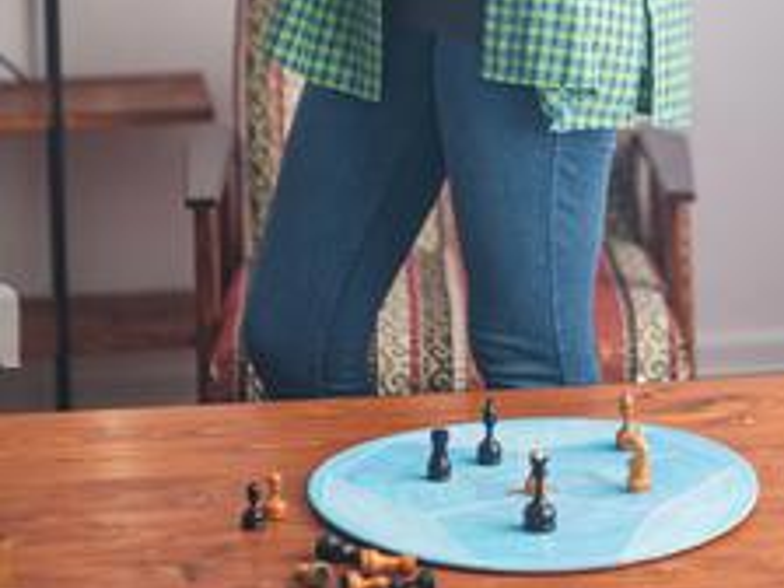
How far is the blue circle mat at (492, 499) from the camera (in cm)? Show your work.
Endpoints: (307, 494), (758, 494)
Actual size: about 37.8 cm
Size in the image = 758 - 307 = 451 px
Focal length: about 3870 px
Distance from the camera = focal length * actual size / size in the image = 3870 * 37.8 / 451 = 324.4 cm
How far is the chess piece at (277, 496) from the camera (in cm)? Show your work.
Endpoints: (275, 470), (275, 523)
Actual size: about 4.4 cm
Size in the image = 523 - 470 = 53 px
Distance from the camera = focal length * actual size / size in the image = 3870 * 4.4 / 53 = 321.3 cm
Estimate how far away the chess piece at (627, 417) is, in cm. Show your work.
Endpoints: (630, 390), (624, 452)
Actual size: about 5.4 cm
Size in the image = sqrt((630 - 624)^2 + (452 - 390)^2) = 62 px
Distance from the camera = focal length * actual size / size in the image = 3870 * 5.4 / 62 = 337.1 cm
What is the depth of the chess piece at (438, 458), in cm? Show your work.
Endpoints: (438, 426), (438, 482)
Actual size: about 4.7 cm
Size in the image = 482 - 426 = 56 px
Distance from the camera = focal length * actual size / size in the image = 3870 * 4.7 / 56 = 324.8 cm
